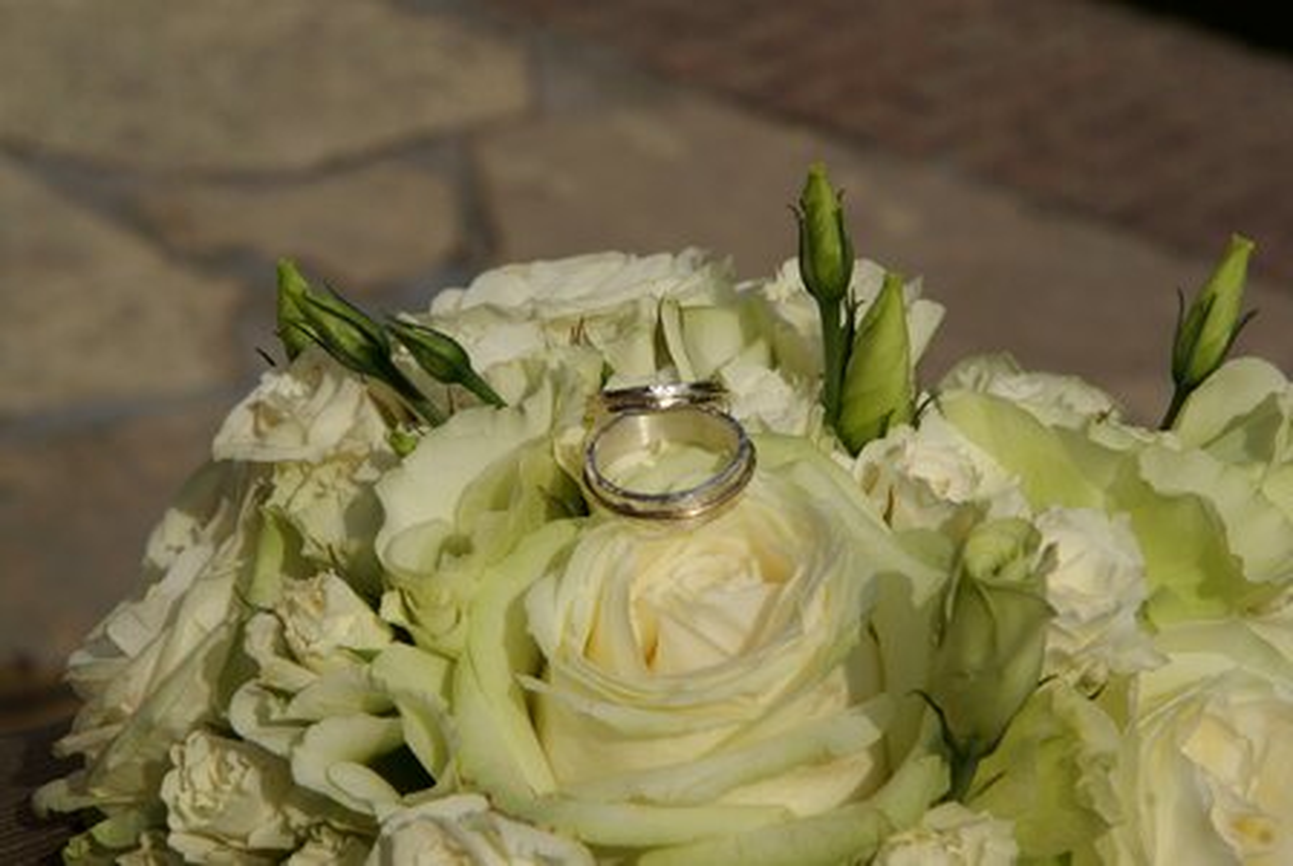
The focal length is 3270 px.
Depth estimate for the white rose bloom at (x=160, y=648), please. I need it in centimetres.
43.8 centimetres.
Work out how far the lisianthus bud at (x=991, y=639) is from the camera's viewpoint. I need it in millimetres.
378 millimetres.
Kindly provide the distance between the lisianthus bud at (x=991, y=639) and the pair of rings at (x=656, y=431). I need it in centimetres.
6.3 centimetres.
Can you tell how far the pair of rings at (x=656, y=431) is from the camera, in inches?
16.6 inches.
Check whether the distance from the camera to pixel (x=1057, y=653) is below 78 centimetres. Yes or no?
Yes.
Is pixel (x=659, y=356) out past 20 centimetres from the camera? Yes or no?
Yes.
